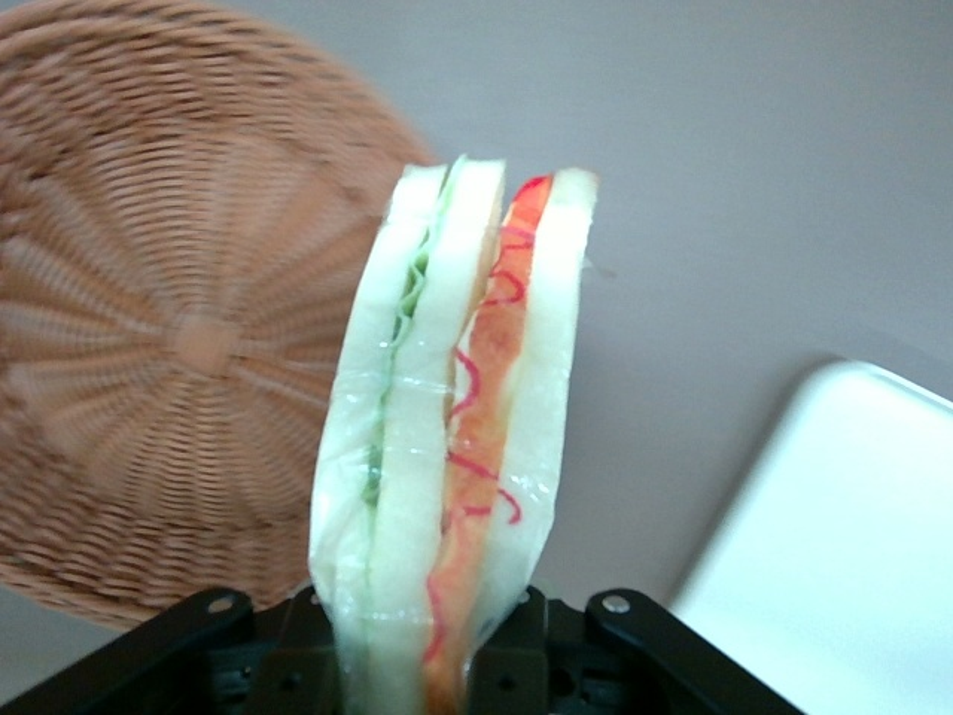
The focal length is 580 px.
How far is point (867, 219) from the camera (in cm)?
31.2
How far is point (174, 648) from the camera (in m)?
0.10
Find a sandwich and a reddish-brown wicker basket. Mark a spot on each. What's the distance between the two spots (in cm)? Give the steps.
Sandwich: pixel (441, 447), depth ≈ 10.7 cm
Reddish-brown wicker basket: pixel (200, 170), depth ≈ 28.3 cm
Gap in the image plane ≈ 17.2 cm
Depth gap = 28.3 − 10.7 = 17.6 cm
Total distance = √(gap in the image plane² + depth gap²) = √(17.2² + 17.6²) = 24.6 cm
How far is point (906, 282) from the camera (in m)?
0.32
